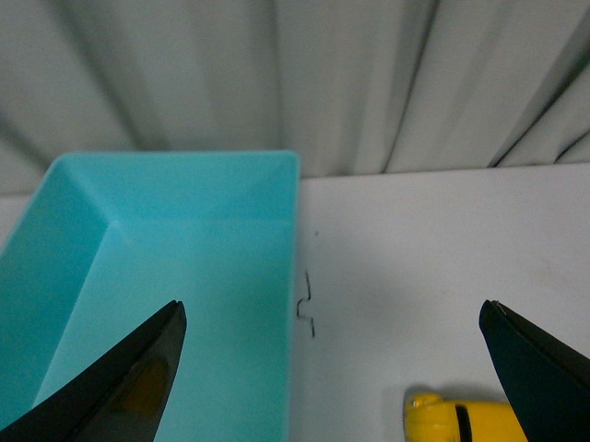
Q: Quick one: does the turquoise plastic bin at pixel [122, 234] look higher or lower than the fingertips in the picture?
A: In the picture, the turquoise plastic bin at pixel [122, 234] appears higher than the fingertips.
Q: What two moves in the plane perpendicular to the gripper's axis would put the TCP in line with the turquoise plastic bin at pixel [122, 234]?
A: Shift 210 millimetres left and 153 millimetres down.
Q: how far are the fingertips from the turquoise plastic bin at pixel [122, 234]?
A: I'd put it at 388 millimetres.
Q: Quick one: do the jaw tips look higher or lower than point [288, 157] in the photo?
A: In the photo, the jaw tips appear lower than point [288, 157].
